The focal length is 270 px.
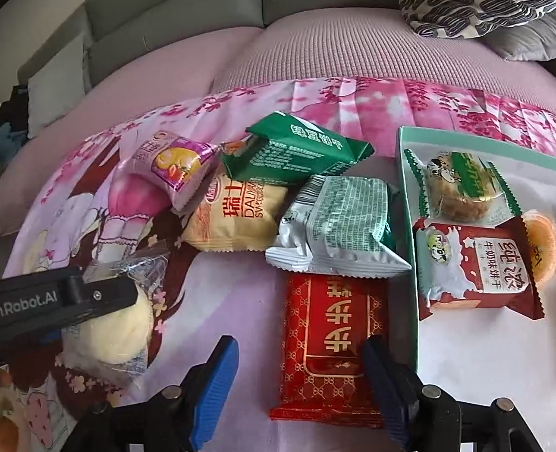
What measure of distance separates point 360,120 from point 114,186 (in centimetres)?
25.7

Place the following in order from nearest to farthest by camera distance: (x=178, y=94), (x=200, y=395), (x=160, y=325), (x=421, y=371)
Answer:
1. (x=200, y=395)
2. (x=421, y=371)
3. (x=160, y=325)
4. (x=178, y=94)

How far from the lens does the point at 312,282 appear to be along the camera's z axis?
0.14 meters

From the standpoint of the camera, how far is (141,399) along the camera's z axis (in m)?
0.13

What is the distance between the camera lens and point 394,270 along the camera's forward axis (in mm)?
114

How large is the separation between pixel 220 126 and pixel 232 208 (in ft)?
0.51

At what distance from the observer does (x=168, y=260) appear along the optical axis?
0.18 metres

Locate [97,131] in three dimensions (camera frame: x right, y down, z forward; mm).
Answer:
(-378, -215, 439)

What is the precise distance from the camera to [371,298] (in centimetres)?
12.6

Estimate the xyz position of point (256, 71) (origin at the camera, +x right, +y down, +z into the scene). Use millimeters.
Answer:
(-38, -244, 364)

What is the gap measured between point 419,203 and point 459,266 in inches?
2.23

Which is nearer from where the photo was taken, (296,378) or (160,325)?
(296,378)

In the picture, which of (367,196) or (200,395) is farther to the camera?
(367,196)

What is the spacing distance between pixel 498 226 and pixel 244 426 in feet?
0.62

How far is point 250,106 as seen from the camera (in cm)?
27.3

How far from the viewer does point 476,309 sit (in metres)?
0.11

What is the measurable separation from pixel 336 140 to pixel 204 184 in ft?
0.35

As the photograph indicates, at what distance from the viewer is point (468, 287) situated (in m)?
0.10

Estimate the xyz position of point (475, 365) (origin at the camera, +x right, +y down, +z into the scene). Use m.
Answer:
(0.105, 0.070, 0.097)

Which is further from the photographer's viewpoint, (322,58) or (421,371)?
(322,58)

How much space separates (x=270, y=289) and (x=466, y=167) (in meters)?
0.16

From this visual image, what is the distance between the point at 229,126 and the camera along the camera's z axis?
259 mm

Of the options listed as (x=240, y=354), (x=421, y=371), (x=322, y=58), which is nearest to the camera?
(x=421, y=371)
